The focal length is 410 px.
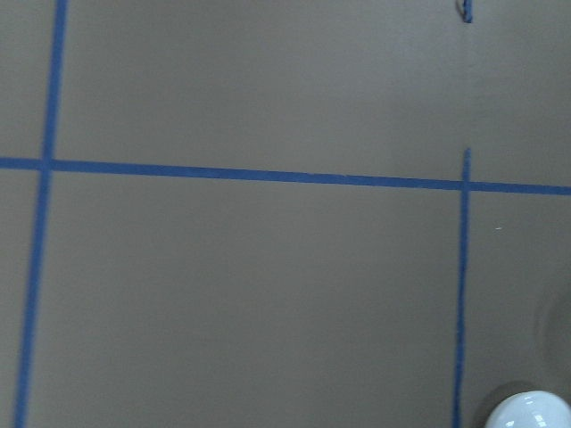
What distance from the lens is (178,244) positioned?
371 millimetres

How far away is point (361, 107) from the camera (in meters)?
0.412

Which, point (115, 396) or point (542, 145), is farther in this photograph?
point (542, 145)

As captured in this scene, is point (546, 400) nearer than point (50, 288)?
No

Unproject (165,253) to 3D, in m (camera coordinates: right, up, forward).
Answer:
(-0.107, -0.033, 0.369)

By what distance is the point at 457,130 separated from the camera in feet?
1.417

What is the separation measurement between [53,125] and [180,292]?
180 mm

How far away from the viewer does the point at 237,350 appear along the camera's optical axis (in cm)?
37.7

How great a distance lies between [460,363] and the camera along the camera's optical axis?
419 millimetres

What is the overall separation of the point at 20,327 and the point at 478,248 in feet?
1.420

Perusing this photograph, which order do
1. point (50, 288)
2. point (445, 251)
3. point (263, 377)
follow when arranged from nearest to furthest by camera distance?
point (50, 288) < point (263, 377) < point (445, 251)

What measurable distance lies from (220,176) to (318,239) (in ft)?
0.358

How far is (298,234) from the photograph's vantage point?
393 millimetres

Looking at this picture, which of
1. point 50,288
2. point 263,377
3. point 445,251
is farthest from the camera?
point 445,251

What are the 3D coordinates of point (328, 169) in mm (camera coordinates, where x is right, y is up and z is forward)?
(42, 45, 402)

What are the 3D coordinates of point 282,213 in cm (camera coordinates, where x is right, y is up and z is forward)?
(-0.3, 0.3, 39.1)

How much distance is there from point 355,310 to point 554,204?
0.831 ft

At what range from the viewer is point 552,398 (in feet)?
1.410

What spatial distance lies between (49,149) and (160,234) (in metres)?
0.117

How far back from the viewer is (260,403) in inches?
14.89

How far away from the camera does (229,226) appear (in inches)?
15.01

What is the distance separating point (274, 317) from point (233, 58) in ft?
0.807
